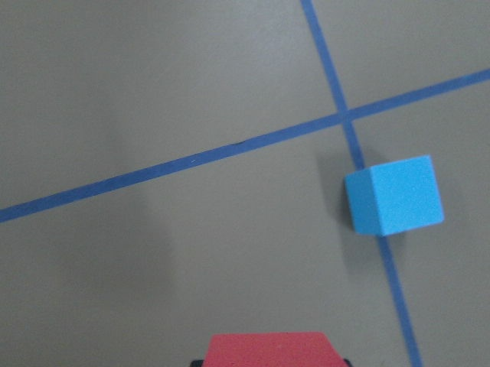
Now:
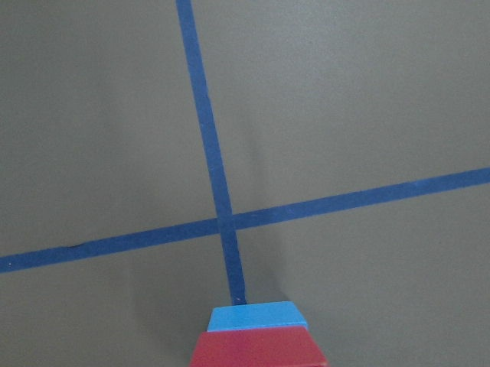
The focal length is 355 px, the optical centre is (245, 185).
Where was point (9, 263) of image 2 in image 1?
[192, 160]
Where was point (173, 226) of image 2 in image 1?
[308, 122]
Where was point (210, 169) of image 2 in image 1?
[328, 79]
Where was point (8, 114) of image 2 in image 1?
[172, 51]
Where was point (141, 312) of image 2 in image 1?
[294, 184]
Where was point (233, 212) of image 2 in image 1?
[348, 108]
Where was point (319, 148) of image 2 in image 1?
[399, 59]
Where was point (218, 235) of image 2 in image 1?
[340, 126]
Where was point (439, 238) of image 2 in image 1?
[485, 113]
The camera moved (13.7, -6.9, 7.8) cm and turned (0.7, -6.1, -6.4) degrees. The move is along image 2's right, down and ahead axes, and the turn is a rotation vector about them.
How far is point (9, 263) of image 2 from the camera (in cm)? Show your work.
Same point in image 1: (192, 160)
Lens distortion: small
With the camera's turn undone = (192, 160) rotated by (-0.7, 6.1, 6.4) degrees = (233, 161)
Shift in x = 233 - 9 = 224 px
Pixels from centre = 233 - 245 = -12 px
Depth = (focal length × move right - pixels from centre × move ahead) / shift = (355 × 13.7 - (-12) × 7.8) / 224 = (4863.5 - (-93.6)) / 224 = 4957.1 / 224 = 22.1 cm
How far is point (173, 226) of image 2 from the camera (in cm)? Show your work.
Same point in image 1: (308, 122)
Lens distortion: small
With the camera's turn undone = (308, 122) rotated by (-0.7, 6.1, 6.4) degrees = (354, 135)
Shift in x = 354 - 173 = 181 px
Pixels from centre = 354 - 245 = 109 px
Depth = (focal length × move right - pixels from centre × move ahead) / shift = (355 × 13.7 - 109 × 7.8) / 181 = (4863.5 - 850.2) / 181 = 4013.3 / 181 = 22.2 cm
